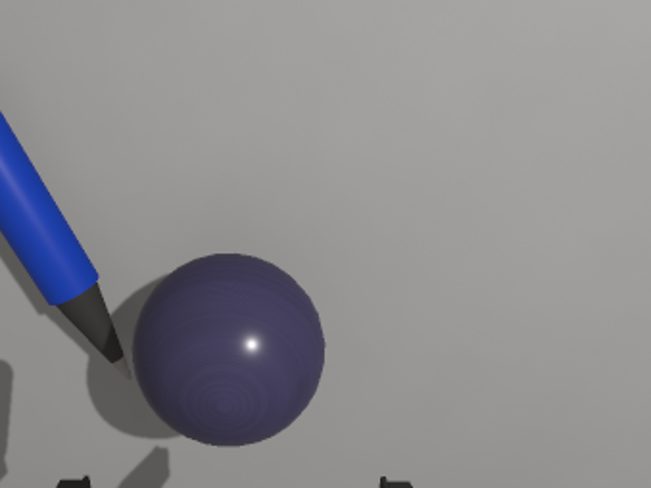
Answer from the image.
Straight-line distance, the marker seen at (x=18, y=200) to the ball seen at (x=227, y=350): 76 millimetres.
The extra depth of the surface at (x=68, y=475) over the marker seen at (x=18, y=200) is 56 millimetres.
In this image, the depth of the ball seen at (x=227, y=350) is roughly 131 millimetres.
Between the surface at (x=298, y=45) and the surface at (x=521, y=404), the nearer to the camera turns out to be the surface at (x=298, y=45).
